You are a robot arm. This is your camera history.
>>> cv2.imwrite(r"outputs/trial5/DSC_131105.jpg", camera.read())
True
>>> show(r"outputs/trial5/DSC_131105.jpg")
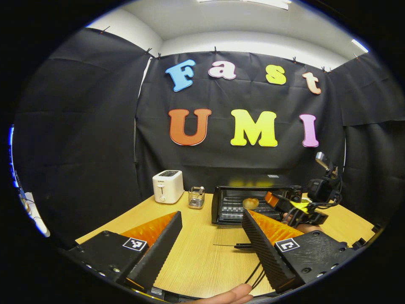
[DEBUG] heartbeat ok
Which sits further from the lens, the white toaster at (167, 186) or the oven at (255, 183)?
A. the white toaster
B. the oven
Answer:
A
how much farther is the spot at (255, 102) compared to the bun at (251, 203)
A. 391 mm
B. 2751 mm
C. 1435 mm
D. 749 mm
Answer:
A
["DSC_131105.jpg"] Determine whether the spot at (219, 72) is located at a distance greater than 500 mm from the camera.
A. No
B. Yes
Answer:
B
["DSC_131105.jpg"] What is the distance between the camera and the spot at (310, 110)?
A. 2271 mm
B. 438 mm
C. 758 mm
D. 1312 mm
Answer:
C
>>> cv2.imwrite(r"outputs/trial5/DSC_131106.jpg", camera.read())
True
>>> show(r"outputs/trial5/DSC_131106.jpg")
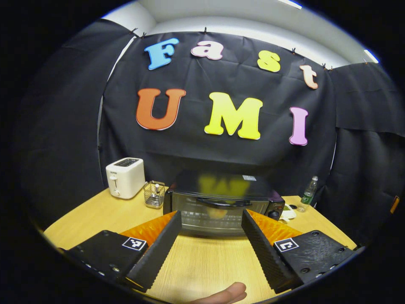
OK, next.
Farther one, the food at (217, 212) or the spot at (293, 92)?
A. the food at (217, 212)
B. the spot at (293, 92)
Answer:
B
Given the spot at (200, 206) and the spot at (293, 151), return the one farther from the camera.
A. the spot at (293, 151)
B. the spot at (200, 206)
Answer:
A
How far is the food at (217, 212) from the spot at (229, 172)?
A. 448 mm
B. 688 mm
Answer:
A
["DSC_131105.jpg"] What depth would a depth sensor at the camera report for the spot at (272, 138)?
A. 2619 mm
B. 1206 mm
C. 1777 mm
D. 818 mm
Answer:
D
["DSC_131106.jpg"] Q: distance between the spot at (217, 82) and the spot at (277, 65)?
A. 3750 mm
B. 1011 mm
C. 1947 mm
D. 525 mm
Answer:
D
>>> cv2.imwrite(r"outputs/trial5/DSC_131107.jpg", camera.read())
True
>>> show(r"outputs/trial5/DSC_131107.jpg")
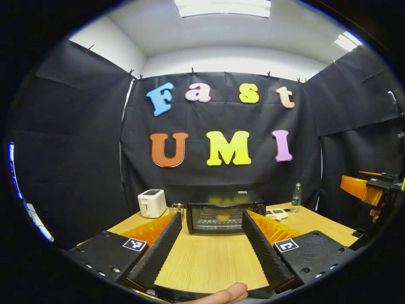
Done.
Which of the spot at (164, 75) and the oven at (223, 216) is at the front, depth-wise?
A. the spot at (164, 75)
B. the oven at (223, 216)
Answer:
B
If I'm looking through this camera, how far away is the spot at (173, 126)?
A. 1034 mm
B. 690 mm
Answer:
A
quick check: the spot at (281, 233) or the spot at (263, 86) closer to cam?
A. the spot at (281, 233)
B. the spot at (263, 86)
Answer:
A
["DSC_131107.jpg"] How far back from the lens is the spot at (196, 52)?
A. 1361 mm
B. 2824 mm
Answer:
A
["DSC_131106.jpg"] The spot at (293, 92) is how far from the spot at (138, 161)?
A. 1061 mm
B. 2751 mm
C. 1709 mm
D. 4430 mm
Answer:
A
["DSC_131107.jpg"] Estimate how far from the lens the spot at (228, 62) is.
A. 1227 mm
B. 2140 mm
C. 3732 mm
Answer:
A
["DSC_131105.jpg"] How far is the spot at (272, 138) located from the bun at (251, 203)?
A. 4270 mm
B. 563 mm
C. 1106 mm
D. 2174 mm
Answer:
B
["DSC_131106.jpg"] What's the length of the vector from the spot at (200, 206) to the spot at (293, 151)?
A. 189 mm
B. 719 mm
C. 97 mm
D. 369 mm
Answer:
B
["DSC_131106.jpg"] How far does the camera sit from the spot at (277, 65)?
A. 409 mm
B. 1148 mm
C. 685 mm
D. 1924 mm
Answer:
C
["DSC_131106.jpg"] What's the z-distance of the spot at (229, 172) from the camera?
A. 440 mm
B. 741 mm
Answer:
B
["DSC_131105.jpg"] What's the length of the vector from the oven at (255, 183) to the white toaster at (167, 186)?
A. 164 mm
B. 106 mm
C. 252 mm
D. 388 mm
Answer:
D
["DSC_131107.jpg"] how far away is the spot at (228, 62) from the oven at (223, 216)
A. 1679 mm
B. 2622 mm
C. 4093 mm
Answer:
A
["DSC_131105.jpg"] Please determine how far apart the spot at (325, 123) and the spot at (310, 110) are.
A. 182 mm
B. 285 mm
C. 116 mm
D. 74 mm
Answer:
A
